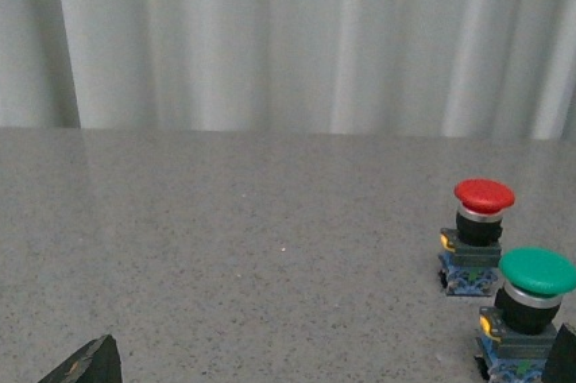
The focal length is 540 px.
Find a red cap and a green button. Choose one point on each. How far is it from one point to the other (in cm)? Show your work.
Red cap: at (482, 194), depth ≈ 34.5 cm
Green button: at (538, 271), depth ≈ 26.6 cm
Offset in the image plane ≈ 4.4 cm
Depth offset = 34.5 - 26.6 = 7.9 cm
Total distance = sqrt(offset in the image plane^2 + depth offset^2) = sqrt(4.4^2 + 7.9^2) = 9.0 cm
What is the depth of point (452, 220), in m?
0.47
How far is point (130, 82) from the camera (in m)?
0.67
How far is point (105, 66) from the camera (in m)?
0.65
